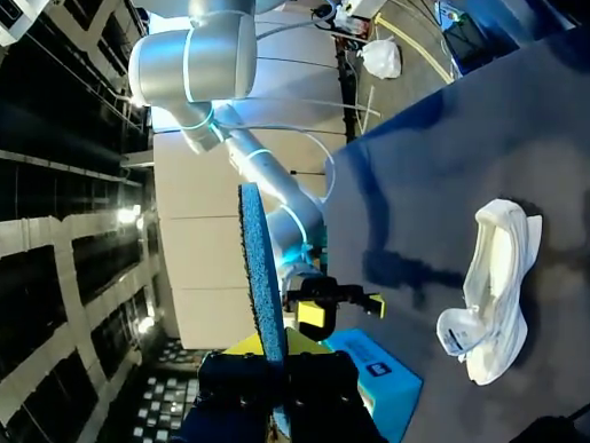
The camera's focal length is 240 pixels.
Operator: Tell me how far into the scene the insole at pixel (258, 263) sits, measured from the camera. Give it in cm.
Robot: 8 cm
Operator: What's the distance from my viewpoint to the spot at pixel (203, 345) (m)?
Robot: 2.36 m
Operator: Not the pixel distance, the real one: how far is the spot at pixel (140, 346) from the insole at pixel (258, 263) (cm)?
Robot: 824 cm
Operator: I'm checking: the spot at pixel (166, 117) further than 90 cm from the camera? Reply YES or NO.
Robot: YES
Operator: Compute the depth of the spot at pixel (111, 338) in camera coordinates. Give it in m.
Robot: 4.27 m
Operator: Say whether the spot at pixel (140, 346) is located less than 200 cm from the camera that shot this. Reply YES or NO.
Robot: NO
